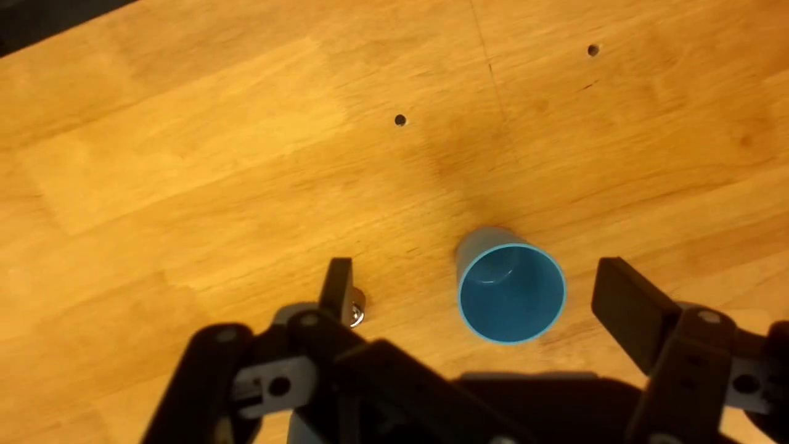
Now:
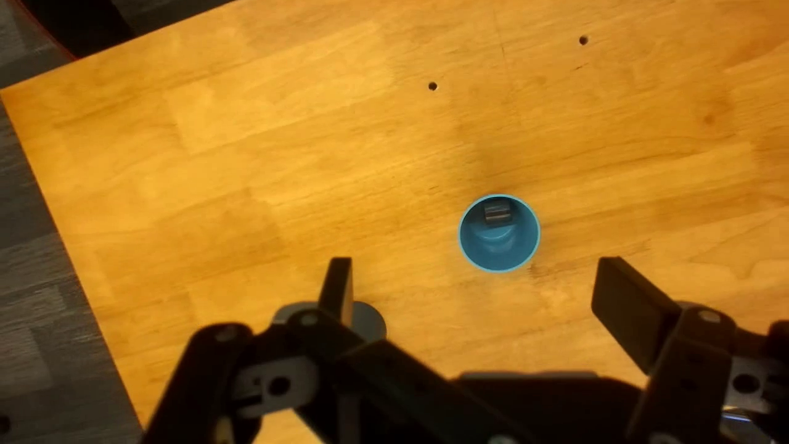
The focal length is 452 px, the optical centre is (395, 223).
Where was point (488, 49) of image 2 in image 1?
[471, 68]
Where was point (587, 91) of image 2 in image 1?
[599, 116]
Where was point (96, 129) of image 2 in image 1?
out of view
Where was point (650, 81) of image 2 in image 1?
[675, 98]
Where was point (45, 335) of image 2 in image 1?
out of view
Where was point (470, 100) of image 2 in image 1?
[451, 136]
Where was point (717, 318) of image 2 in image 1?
on the gripper
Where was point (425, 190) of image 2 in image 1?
[401, 254]
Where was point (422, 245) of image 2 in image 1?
[403, 321]
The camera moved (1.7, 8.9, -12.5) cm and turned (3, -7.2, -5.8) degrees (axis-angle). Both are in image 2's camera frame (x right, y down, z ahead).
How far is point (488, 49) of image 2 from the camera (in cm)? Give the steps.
Match in image 1: (471, 68)
Lens distortion: small
Without the rotation = (471, 68) rotated by (-3, 7.2, 5.8) degrees = (544, 101)
Parallax in x = 544 - 488 = 56 px
Pixels from centre = 544 - 395 = 149 px
Depth = (focal length * move right - pixels from centre * move ahead) / parallax = (452 * 1.7 - 149 * (-12.5)) / 56 = (768.4 - (-1862.5)) / 56 = 2630.9 / 56 = 47.0 cm
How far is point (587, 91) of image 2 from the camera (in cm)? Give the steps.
Match in image 1: (599, 116)
Lens distortion: small
Without the rotation = (599, 116) rotated by (-3, 7.2, 5.8) degrees = (679, 159)
Parallax in x = 679 - 587 = 92 px
Pixels from centre = 679 - 395 = 284 px
Depth = (focal length * move right - pixels from centre * move ahead) / parallax = (452 * 1.7 - 284 * (-12.5)) / 92 = (768.4 - (-3550)) / 92 = 4318.4 / 92 = 46.9 cm
